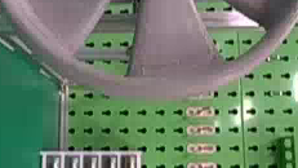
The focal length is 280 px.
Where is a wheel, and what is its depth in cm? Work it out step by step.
Pixel: (166, 87)
Endpoints: (17, 30), (290, 30)
Size in pixels = 290 - 17 = 273 px
Actual size ≈ 22.3 cm
Depth = focal length · actual size / size in pixels = 280 · 22.3 / 273 = 22.9 cm
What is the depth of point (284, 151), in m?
0.713
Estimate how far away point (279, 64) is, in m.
0.774
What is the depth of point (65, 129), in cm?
77.3
